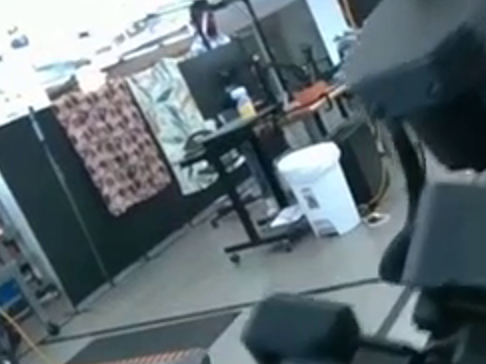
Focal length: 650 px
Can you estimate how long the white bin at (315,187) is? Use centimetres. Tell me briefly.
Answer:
65 cm, roughly.
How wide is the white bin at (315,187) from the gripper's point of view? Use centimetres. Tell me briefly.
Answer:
Around 38 cm across.
